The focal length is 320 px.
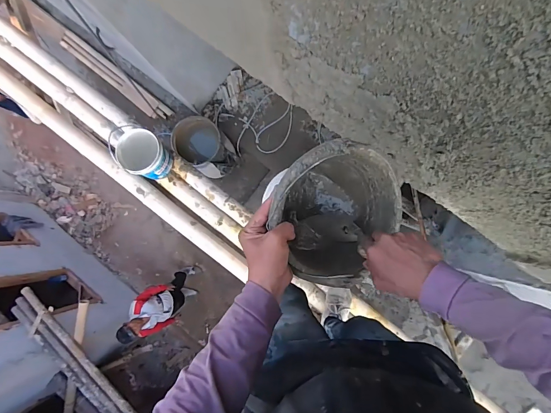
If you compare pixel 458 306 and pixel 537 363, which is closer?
pixel 537 363

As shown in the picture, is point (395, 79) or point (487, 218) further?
point (487, 218)

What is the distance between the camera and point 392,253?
443 millimetres

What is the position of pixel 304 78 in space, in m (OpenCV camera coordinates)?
(0.069, -0.306, 0.778)

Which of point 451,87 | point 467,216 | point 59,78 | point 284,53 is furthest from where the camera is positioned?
point 59,78

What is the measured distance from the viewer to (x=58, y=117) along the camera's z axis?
5.187ft

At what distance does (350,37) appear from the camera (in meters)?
0.541

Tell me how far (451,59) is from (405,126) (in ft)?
0.804

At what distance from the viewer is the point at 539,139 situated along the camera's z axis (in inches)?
17.67

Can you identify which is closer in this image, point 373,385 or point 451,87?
point 373,385

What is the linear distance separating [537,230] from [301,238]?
0.518 m

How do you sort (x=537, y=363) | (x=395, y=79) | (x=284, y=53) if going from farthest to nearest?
(x=284, y=53), (x=395, y=79), (x=537, y=363)

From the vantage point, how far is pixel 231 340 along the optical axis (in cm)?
40.3

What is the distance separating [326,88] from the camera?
2.475 feet

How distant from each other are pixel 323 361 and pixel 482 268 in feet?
4.684

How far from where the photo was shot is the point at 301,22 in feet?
1.998

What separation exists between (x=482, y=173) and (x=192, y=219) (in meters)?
1.190

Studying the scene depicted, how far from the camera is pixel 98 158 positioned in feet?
5.089

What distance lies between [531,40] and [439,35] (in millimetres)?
103

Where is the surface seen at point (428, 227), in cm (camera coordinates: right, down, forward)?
(115.2, 16.2, 241.5)

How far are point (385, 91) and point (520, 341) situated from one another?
45.8 cm

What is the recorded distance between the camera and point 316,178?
2.251ft

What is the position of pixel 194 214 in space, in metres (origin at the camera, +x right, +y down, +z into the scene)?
(-0.379, 0.040, 1.508)
